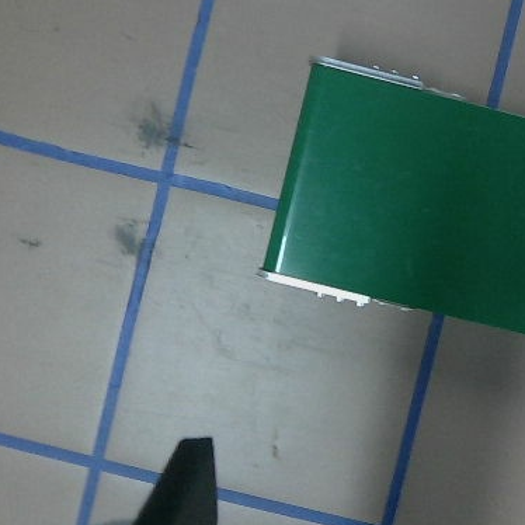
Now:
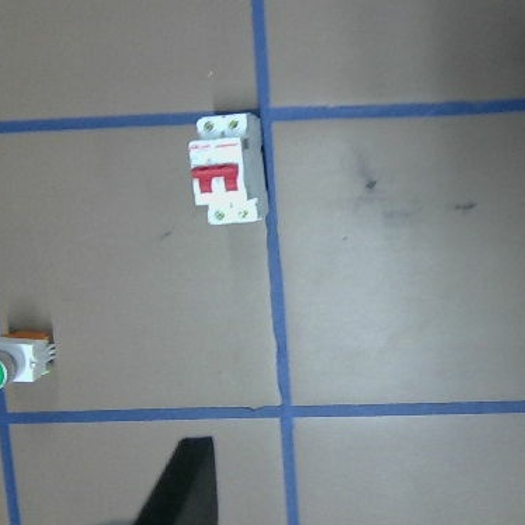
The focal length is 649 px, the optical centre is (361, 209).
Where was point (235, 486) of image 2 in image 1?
out of view
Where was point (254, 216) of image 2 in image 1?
out of view
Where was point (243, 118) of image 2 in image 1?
out of view
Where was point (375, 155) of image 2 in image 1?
out of view
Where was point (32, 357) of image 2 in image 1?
out of view
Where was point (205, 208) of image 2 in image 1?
out of view
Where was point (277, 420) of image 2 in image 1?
out of view
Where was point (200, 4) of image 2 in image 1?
out of view
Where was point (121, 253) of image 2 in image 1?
out of view
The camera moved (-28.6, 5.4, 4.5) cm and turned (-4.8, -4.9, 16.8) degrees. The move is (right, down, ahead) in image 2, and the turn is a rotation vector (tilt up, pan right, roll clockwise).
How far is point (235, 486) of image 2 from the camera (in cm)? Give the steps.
Match in image 1: out of view, so can't triangulate
Depth ≈ 53.1 cm
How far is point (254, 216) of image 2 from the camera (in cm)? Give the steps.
Match in image 1: out of view, so can't triangulate
Depth ≈ 46.7 cm
